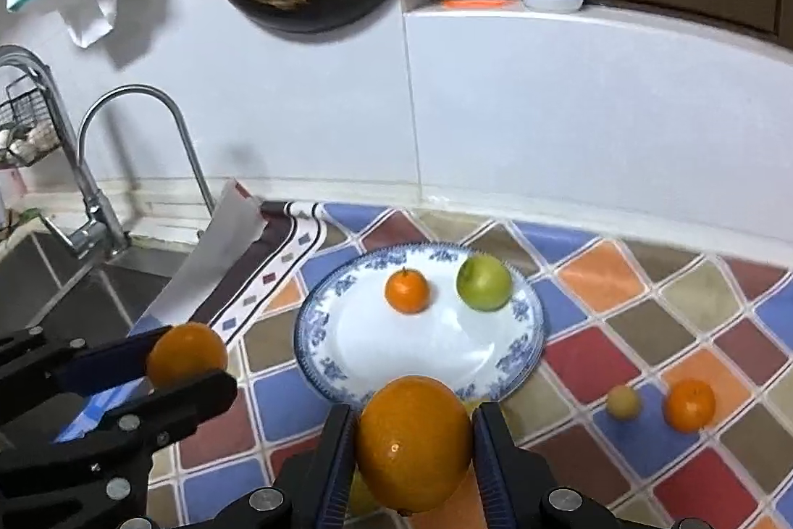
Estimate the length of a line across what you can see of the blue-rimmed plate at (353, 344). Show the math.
Physical span ~ 21.9 cm
Edges: (295, 329), (543, 317)
Span in the image = sqrt((543 - 295)**2 + (329 - 317)**2) = 248 px
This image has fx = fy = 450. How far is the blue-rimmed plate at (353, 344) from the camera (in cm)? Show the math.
Distance from the camera = focal length * physical span / span in the image = 450 * 21.9 / 248 = 39.7 cm
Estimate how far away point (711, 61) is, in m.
0.282
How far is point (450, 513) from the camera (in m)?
0.268
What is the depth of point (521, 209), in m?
0.447
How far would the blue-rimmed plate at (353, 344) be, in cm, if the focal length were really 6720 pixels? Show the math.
Distance from the camera = focal length * physical span / span in the image = 6720 * 21.9 / 248 = 593.4 cm
